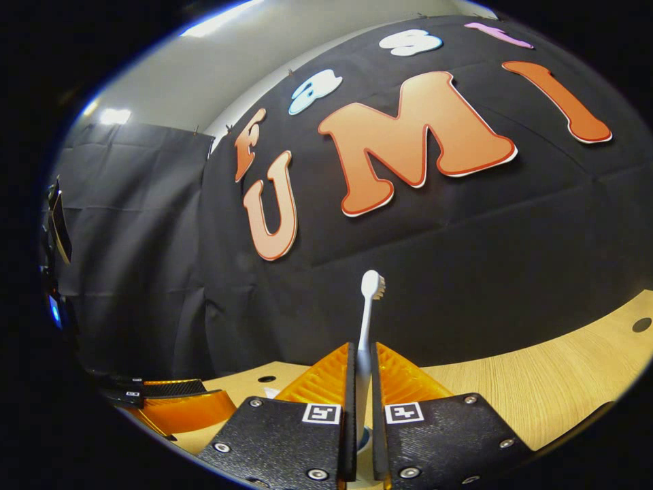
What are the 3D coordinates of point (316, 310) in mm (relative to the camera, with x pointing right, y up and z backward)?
(-28, -178, -544)

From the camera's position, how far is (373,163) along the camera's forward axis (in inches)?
15.74

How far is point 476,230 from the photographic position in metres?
0.294

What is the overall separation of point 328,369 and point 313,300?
17.74 inches

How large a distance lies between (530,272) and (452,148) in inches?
9.93

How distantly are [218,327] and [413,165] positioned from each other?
94.0 centimetres

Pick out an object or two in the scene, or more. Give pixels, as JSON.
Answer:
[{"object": "white toothbrush", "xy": [366, 320]}]

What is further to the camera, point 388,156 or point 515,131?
point 388,156

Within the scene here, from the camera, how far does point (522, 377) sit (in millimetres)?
183

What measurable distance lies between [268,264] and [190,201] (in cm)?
66.2

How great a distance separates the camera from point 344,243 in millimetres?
465

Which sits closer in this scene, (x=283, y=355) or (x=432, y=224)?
(x=432, y=224)

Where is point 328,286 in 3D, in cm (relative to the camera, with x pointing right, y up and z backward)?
(0.2, -10.4, -51.0)

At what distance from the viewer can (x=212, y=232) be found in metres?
0.910

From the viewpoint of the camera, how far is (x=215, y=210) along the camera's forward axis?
3.012 feet

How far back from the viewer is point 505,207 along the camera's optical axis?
0.258 meters

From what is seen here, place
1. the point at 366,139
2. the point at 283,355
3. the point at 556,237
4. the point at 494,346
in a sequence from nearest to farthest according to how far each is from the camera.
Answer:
the point at 556,237, the point at 494,346, the point at 366,139, the point at 283,355

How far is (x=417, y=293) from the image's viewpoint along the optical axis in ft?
1.209
